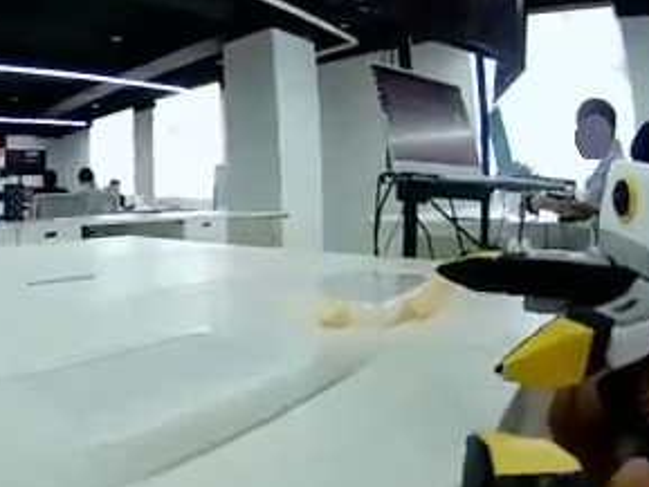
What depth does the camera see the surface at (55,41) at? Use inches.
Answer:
143.8
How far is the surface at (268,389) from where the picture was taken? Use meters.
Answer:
0.260
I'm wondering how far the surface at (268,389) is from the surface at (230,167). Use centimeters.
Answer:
441.7
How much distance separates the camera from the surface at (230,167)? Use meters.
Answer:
4.510
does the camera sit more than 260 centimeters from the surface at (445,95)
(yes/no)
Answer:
no
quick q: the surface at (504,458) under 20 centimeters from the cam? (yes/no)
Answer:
yes
